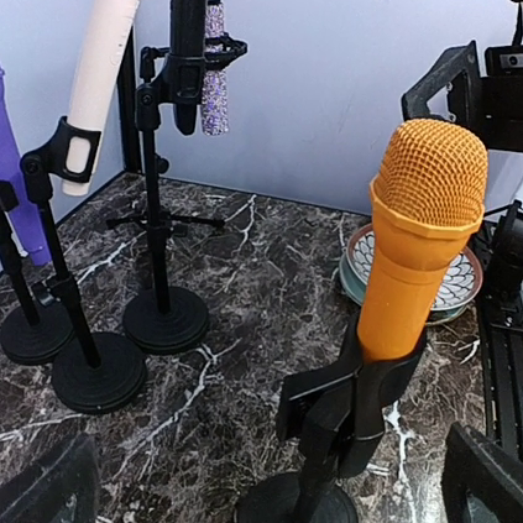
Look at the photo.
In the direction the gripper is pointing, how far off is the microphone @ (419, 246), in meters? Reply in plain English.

The fingertips would draw even with the microphone @ (419, 246) after a forward move of 0.077 meters.

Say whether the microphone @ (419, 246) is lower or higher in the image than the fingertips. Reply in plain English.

In the image, the microphone @ (419, 246) appears higher than the fingertips.

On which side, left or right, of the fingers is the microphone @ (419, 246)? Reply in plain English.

Aligning the TCP with the microphone @ (419, 246) requires a shift to the right.

